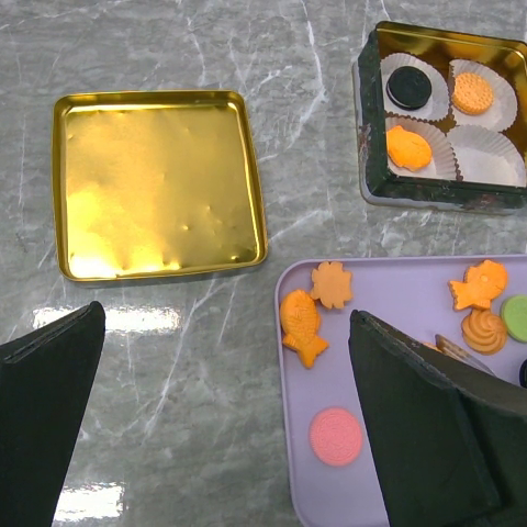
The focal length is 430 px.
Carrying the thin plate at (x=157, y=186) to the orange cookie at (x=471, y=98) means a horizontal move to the right in the frame.
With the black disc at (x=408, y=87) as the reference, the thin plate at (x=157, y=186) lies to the left in the picture.
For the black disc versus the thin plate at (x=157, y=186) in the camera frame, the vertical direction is up.
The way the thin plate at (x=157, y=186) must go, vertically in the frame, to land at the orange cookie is up.
